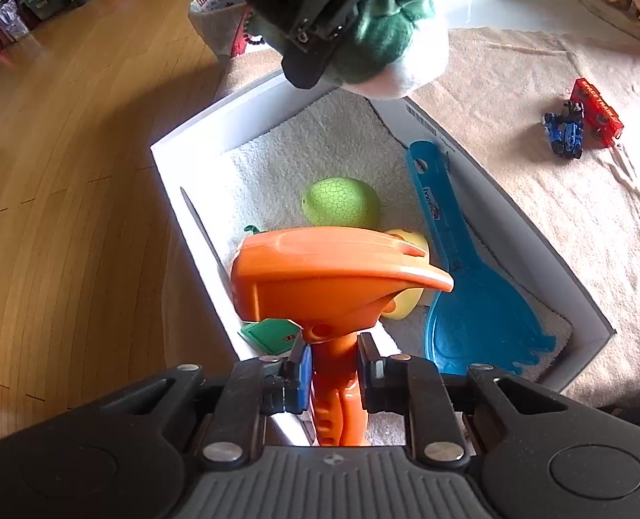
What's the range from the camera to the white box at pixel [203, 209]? 0.331 meters
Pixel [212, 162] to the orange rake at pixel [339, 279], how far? 0.272 meters
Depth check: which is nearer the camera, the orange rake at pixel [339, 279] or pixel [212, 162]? the orange rake at pixel [339, 279]
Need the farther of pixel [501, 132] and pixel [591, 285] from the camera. pixel [501, 132]
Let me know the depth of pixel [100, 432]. 0.061 meters
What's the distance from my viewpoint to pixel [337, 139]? 0.350 meters
